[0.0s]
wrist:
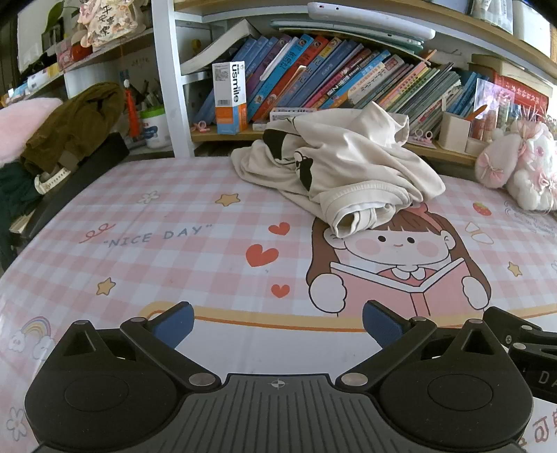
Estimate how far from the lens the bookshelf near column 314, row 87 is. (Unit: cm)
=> 45.3 cm
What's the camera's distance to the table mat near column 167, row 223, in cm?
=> 31.8 cm
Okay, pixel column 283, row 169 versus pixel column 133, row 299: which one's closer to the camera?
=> Pixel column 133, row 299
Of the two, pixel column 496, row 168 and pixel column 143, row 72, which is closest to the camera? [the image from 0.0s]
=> Pixel column 496, row 168
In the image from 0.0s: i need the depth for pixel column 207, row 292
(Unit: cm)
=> 23.0 cm
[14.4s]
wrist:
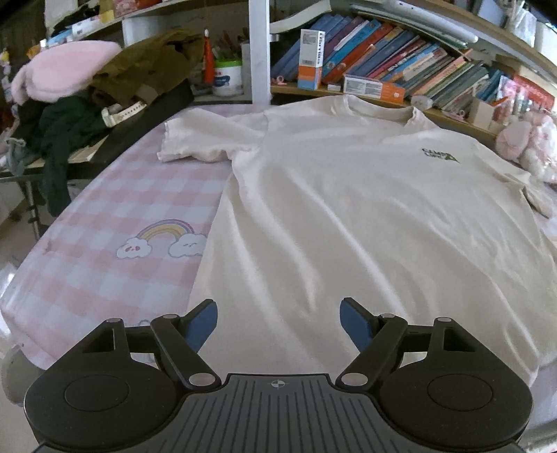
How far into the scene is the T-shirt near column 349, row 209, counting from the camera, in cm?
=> 27.5 cm
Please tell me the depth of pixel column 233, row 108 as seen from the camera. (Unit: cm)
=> 52.5 cm
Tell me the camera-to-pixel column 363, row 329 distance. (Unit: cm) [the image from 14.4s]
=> 10.7 cm
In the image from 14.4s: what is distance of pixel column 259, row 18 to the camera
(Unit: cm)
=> 39.2 cm
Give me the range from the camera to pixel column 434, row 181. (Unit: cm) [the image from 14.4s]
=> 32.9 cm
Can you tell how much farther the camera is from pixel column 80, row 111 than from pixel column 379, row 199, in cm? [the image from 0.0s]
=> 8.7 cm
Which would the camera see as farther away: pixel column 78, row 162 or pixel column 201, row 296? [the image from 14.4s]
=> Pixel column 78, row 162
